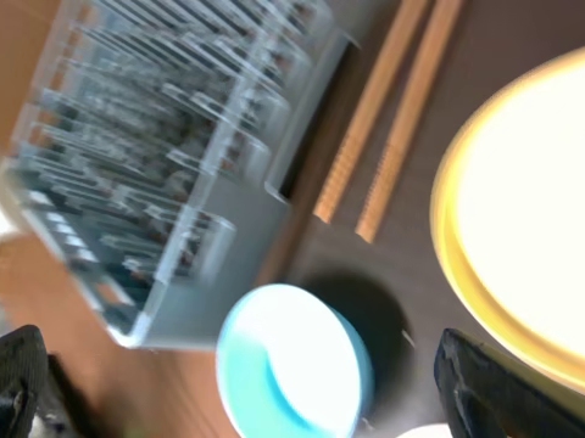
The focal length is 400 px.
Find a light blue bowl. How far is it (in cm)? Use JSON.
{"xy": [278, 315], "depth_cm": 31.3}
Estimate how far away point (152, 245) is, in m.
0.472
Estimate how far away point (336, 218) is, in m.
0.326
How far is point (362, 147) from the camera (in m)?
0.323
